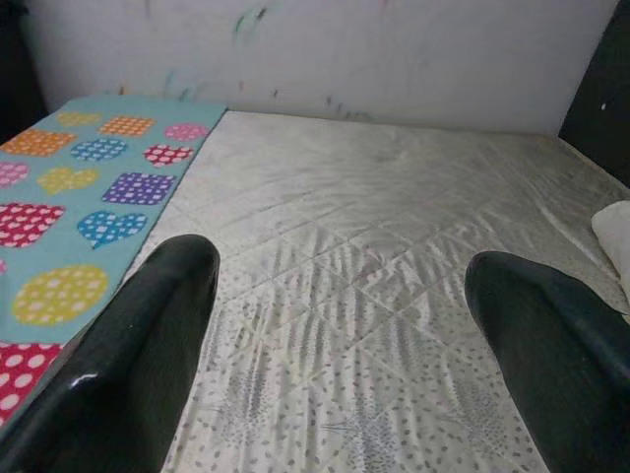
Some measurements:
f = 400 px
The z-distance from the camera to the point at (66,221) is thirty-one inches.
The z-distance from the camera to the point at (58,119) is forty-five inches.
The z-distance from the camera to the point at (333,338) is twenty-four inches.
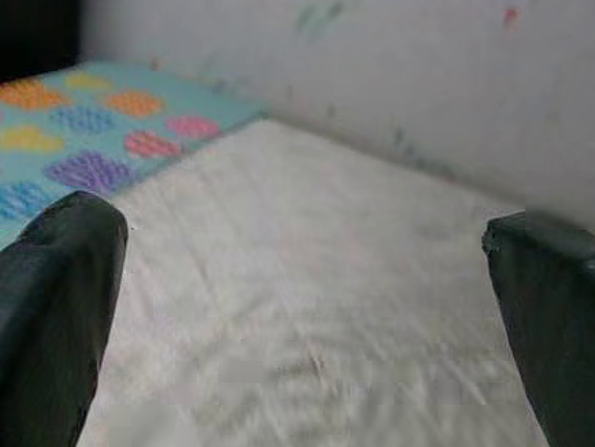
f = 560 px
The z-distance from the camera to the point at (590,357) is three inches.
The z-distance from the camera to the point at (383,386) is twenty-eight inches.
The z-distance from the camera to the point at (25,88) is forty-nine inches.
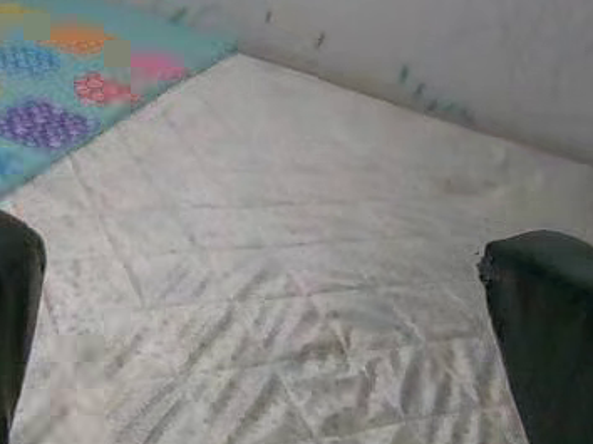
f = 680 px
The z-distance from the camera to the point at (223,290) is thirty inches.
The z-distance from the camera to the point at (175,238) is thirty-three inches.
The z-distance from the camera to the point at (516,250) is four inches.
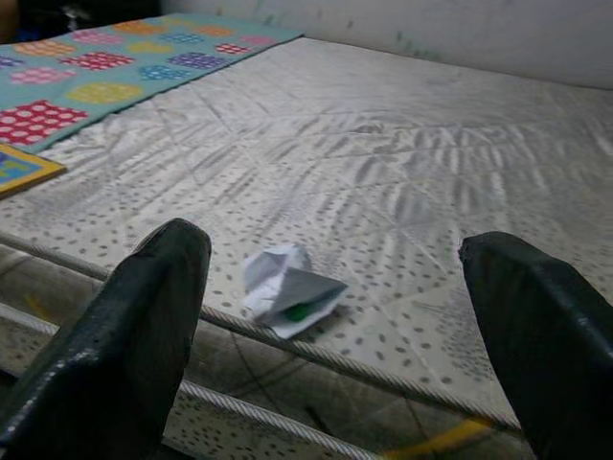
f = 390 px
The z-distance from the camera to the point at (303,255) is fourteen inches.
The z-distance from the camera to the point at (335,213) is twenty inches.
The z-distance from the camera to the point at (357,360) is thirteen inches.
